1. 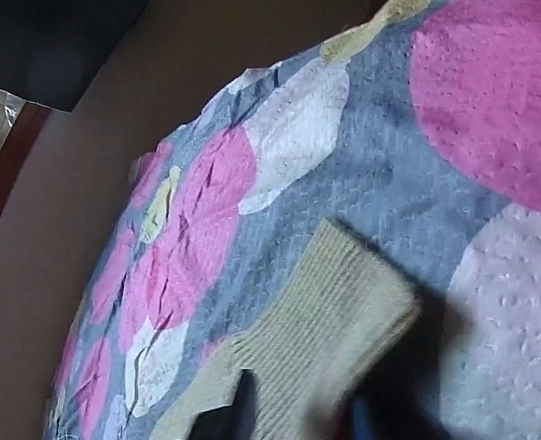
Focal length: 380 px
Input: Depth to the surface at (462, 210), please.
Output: 9.9 cm.
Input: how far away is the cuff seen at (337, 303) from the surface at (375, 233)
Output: 2.6 cm.
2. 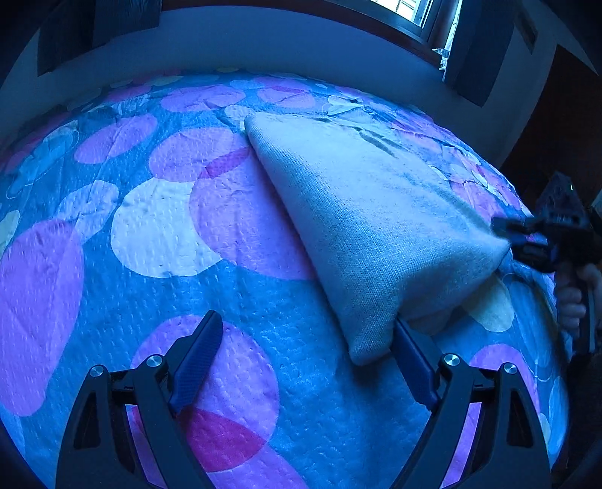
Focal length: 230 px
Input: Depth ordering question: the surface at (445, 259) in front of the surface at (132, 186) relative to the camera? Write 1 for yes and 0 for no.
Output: 1
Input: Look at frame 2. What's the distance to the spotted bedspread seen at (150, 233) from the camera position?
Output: 13.9 cm.
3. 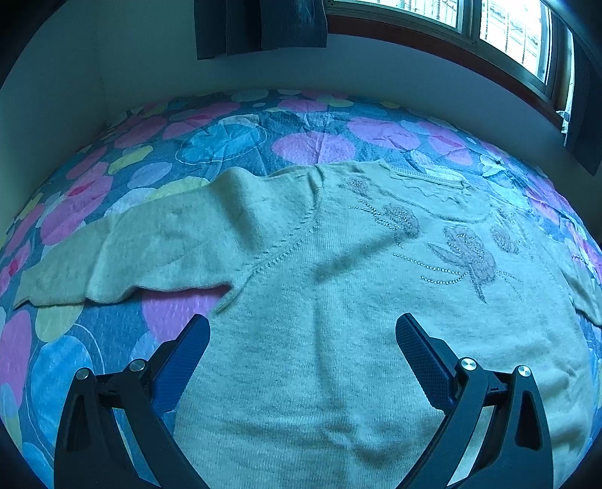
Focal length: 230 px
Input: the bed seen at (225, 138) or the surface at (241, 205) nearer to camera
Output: The surface at (241, 205).
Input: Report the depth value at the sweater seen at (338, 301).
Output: 16.3 cm.
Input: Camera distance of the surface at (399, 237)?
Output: 21.2 cm.
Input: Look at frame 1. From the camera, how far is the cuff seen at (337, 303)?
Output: 11.9 cm.
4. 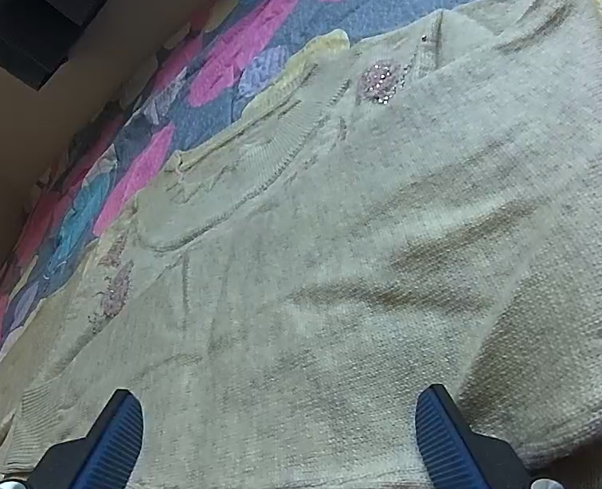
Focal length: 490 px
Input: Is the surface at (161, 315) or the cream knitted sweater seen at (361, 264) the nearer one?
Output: The cream knitted sweater seen at (361, 264).
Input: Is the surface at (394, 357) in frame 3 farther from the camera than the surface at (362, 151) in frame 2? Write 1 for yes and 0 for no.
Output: 0
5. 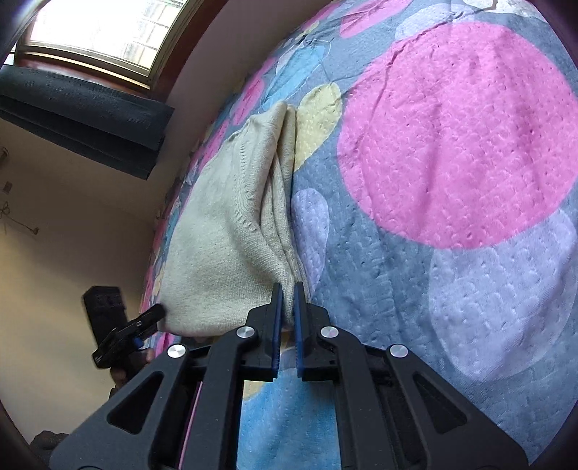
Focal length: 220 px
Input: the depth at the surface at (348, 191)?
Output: 12.0 cm.
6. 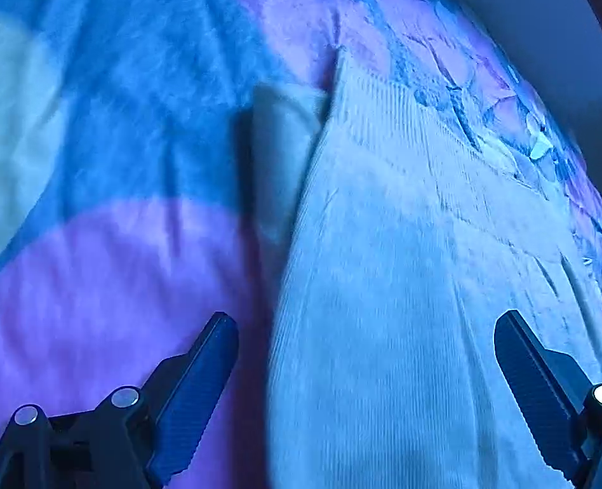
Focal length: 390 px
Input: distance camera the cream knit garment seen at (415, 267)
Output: 16.2 cm.
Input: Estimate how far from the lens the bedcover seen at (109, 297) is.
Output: 9.4 cm.
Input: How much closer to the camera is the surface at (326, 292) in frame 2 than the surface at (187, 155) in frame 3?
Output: 19.9 cm.
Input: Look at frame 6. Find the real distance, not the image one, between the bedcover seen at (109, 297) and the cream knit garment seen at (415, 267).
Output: 12.1 cm.
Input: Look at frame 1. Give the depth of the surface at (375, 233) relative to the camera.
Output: 12.3 cm.
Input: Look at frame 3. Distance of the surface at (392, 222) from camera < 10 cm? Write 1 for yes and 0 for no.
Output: 0
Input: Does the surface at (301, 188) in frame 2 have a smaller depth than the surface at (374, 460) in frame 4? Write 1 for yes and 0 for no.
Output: 0
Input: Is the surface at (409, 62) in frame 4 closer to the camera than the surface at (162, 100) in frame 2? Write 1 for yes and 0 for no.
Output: 1
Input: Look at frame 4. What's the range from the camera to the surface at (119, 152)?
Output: 59.9 cm.
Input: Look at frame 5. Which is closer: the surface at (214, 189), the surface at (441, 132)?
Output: The surface at (441, 132).
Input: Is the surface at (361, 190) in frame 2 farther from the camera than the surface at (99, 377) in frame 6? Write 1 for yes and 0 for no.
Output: 1
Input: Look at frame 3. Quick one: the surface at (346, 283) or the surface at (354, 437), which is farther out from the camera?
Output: The surface at (346, 283).
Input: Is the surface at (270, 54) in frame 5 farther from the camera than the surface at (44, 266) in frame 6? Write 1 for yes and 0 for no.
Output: 1
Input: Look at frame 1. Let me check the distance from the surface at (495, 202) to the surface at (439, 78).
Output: 6.0 cm.
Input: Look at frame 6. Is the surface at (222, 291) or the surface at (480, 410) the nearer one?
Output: The surface at (222, 291).
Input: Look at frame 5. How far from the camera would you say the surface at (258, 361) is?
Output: 6.8 cm.
